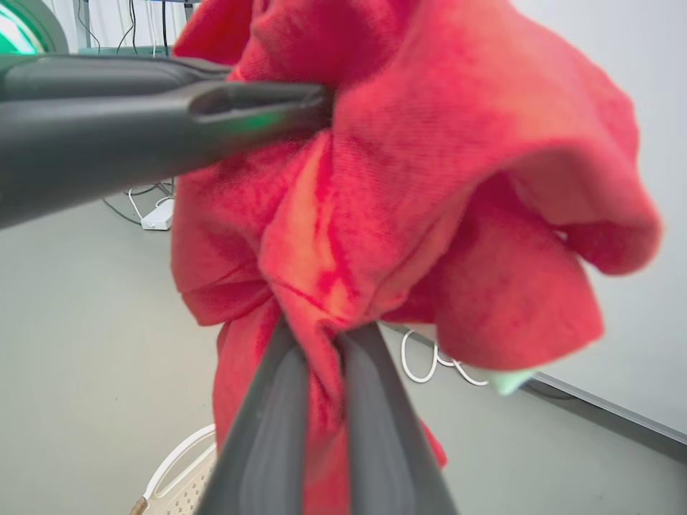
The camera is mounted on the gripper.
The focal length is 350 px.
(1) Taking pixel (287, 365) as the reference, how far behind it is pixel (21, 393) in depth (cm)? Just the number.
Solution: 55.0
(2) Which one is farther, camera-wise: pixel (663, 314) or pixel (144, 222)?
Solution: pixel (144, 222)
(3) Could you estimate how much farther pixel (597, 468) is from the camera than pixel (342, 163) (cm)? Just the number.
Solution: 50.5
(4) Tell me if pixel (632, 53) is nearer to the camera than 60cm.
Solution: yes
